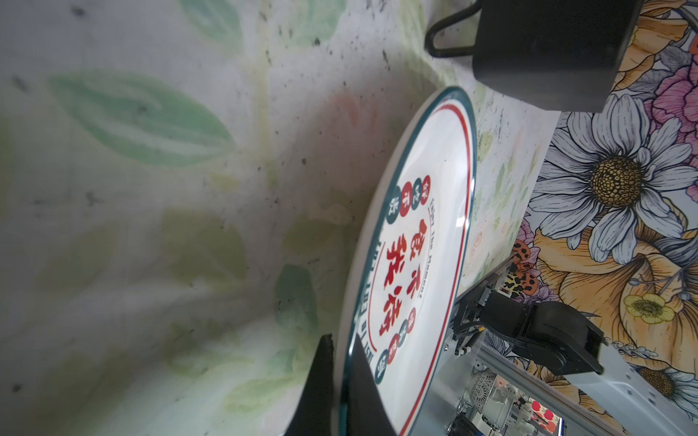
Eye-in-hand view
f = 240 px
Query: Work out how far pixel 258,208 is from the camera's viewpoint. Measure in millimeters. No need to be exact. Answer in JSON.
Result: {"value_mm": 91}
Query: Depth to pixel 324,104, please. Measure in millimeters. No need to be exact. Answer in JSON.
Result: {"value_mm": 98}
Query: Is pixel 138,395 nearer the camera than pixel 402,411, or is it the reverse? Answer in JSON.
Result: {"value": "pixel 138,395"}
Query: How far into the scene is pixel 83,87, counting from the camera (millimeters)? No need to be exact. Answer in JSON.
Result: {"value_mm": 53}
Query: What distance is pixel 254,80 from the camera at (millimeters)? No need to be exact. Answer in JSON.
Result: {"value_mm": 77}
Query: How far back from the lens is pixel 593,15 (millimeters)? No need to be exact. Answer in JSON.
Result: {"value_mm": 87}
